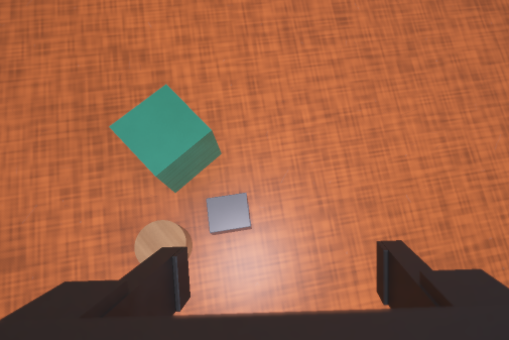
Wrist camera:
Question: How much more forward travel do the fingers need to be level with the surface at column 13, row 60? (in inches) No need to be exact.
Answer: Around 6 inches

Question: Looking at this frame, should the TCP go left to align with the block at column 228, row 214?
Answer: Yes

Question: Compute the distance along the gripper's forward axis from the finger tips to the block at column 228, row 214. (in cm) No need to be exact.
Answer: Around 11 centimetres

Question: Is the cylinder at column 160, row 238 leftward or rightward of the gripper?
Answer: Left

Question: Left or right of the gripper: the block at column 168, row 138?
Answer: Left

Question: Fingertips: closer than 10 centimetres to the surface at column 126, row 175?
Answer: No

